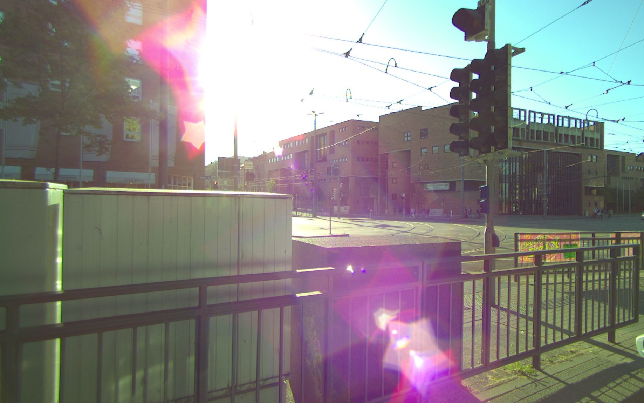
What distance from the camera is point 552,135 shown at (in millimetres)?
73233

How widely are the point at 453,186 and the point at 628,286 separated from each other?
60.4 m

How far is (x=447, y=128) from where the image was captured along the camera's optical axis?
5344 millimetres

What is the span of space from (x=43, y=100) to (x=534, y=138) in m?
78.4

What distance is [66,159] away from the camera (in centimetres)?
2311

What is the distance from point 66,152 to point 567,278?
2781 centimetres

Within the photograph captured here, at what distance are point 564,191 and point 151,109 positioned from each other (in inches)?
3042

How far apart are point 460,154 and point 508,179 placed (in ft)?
225

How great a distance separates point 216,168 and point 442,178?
4792cm

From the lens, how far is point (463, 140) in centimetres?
527

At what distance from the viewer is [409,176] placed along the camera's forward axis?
70897mm

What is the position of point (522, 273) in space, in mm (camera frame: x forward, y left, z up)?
(7827, -4520, -1563)

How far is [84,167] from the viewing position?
23.5 m

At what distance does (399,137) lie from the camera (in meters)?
73.0

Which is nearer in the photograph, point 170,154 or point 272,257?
point 272,257

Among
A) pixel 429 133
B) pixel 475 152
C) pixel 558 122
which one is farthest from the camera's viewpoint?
pixel 558 122

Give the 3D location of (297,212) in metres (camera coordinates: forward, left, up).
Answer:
(52.42, 3.76, -1.64)

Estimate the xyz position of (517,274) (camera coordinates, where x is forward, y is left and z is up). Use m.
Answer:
(7.77, -4.37, -1.56)

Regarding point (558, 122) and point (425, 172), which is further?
point (558, 122)

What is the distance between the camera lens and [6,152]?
1811 cm

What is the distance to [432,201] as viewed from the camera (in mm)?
66909

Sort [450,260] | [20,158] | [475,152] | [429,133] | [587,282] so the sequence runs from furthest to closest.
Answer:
[429,133]
[20,158]
[450,260]
[587,282]
[475,152]
